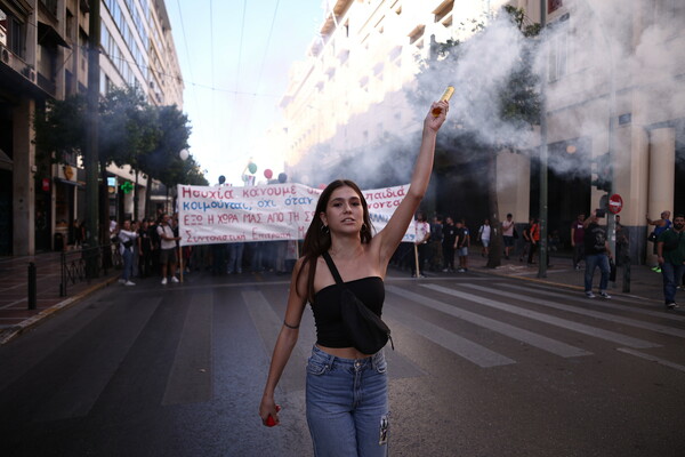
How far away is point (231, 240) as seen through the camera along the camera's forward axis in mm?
11734

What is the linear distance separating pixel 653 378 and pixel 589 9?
751 cm

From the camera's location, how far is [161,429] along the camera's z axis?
3.17 metres

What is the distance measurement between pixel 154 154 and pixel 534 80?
45.0ft

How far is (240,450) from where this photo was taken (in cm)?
287

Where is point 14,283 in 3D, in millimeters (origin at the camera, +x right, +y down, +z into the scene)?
(-6957, 1174, 10188)

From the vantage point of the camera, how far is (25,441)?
9.93ft

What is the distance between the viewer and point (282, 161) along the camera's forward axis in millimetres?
75188

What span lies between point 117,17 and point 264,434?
30.4 m

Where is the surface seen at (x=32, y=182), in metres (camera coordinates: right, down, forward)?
(-11.50, -1.72, 17.83)

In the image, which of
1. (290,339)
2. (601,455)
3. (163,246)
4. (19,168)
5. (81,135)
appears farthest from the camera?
(19,168)

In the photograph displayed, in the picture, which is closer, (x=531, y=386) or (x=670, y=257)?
(x=531, y=386)

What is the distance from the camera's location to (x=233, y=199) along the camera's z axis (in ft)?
39.0

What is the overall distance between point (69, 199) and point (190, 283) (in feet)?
50.9

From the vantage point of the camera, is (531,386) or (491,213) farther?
(491,213)

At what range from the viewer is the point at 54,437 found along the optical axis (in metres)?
3.09

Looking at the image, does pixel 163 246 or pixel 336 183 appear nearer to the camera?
pixel 336 183

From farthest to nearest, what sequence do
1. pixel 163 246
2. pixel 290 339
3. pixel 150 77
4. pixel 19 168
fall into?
pixel 150 77 > pixel 19 168 > pixel 163 246 > pixel 290 339

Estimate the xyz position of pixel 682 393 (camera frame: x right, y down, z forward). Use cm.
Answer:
(261, 127, 370)

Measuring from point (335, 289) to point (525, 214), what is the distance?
17925mm

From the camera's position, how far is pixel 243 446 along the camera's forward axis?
294cm

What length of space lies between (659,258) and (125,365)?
25.6 ft

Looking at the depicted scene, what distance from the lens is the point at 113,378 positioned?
421 cm
